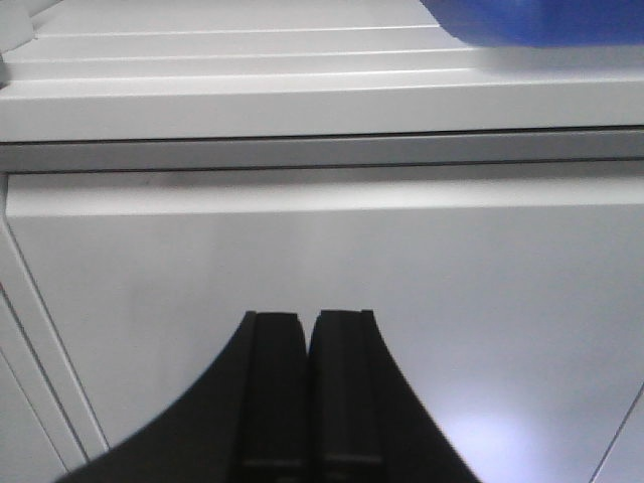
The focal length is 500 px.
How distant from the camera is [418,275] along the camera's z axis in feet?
1.046

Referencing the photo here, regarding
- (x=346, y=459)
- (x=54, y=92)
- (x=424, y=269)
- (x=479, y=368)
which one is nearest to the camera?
(x=346, y=459)

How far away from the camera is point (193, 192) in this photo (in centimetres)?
29.7

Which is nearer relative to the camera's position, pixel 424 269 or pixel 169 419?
pixel 169 419

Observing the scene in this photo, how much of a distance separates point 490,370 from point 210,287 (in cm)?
21.9

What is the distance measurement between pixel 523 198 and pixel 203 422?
0.867ft

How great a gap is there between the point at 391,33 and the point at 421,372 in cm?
23.4

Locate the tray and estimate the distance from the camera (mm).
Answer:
[533,25], 227 mm

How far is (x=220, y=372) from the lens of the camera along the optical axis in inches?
3.46

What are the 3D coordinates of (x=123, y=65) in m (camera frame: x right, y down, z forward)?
(-0.102, -0.084, 0.274)

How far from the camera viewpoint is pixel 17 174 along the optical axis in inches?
11.44

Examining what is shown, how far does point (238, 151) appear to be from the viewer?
26.4 centimetres

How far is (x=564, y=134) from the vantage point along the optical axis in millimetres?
254

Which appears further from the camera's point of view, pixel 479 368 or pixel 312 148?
pixel 479 368

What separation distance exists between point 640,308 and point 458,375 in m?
0.129

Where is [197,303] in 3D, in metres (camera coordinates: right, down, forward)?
(-0.076, 0.057, 0.337)

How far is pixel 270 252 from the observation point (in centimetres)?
30.9

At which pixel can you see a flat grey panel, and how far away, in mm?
(322, 262), 313 mm

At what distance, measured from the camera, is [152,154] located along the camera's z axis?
10.67 inches
